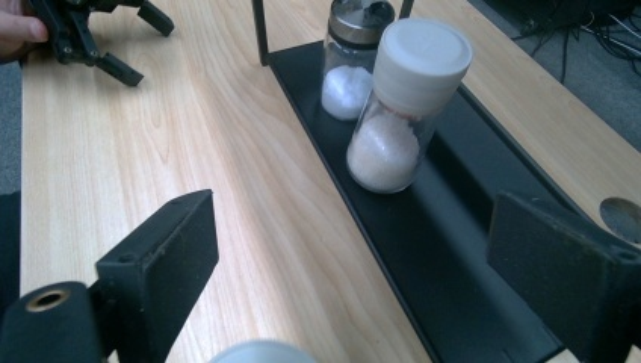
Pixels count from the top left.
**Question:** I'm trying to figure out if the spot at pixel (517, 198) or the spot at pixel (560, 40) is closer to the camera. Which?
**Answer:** The spot at pixel (517, 198)

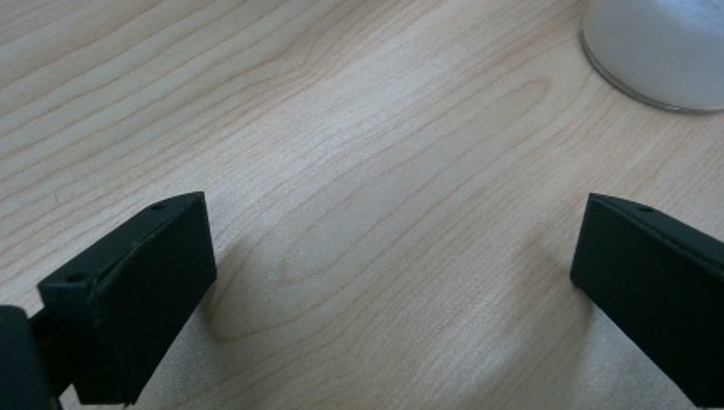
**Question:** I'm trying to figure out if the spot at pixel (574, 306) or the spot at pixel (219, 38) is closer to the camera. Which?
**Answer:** The spot at pixel (574, 306)

